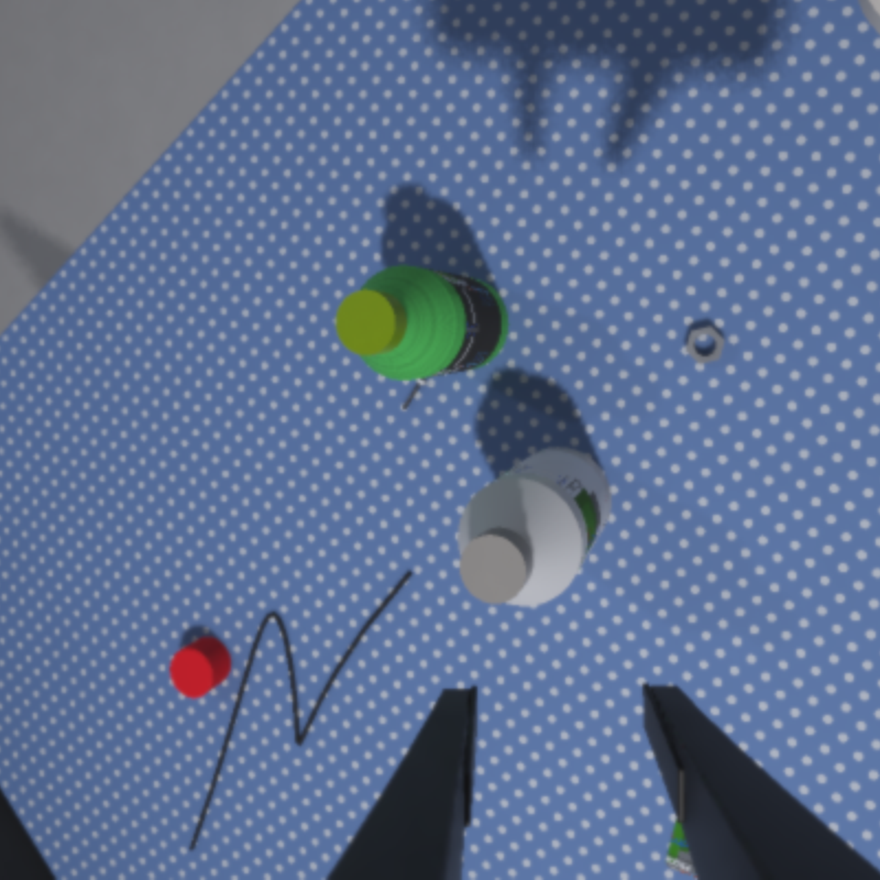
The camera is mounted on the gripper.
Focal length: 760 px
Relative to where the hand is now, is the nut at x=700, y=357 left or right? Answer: right
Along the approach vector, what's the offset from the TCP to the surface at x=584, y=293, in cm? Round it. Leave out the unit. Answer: 31
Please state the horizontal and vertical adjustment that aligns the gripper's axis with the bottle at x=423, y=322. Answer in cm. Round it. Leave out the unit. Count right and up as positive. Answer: (-5, +8)
